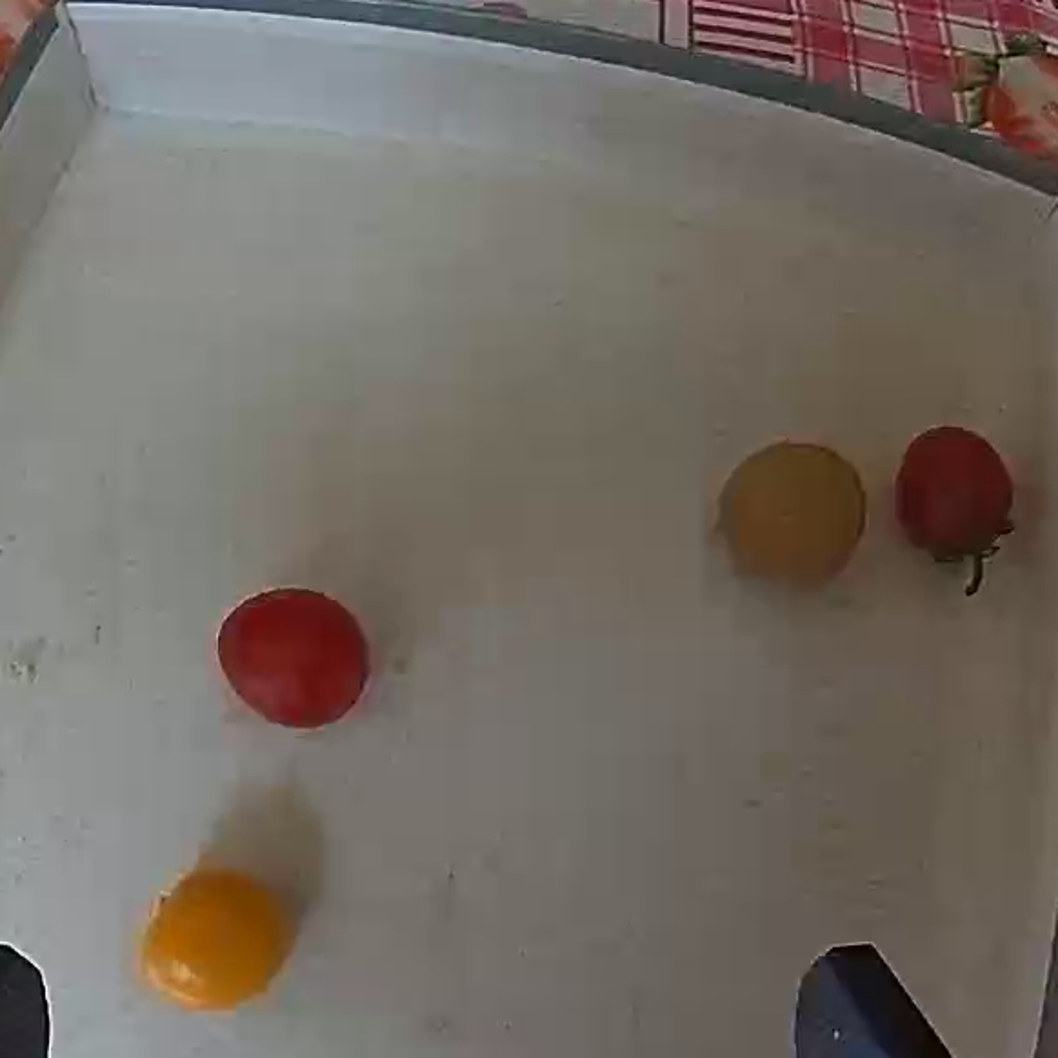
[request] Asked which side of the yellow cherry tomato at column 213, row 944 the tan fruit at column 789, row 509 is on, which answer would be the truth, left or right?
[reply] right
[request] For a vector drawn from the tan fruit at column 789, row 509 to the yellow cherry tomato at column 213, row 944 in image coordinates, does its horizontal component point right or left?
[reply] left
